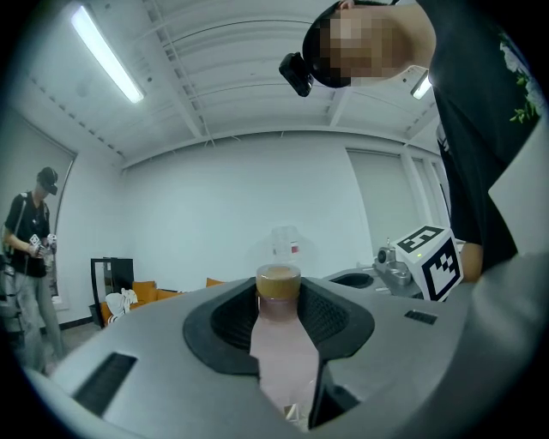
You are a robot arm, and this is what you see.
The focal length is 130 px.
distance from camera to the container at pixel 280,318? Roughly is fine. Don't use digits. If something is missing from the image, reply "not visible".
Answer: eight centimetres
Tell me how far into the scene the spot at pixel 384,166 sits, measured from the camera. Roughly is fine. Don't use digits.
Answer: one hundred ninety-five centimetres
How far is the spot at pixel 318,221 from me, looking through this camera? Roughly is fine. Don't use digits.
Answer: one hundred fifty-eight centimetres
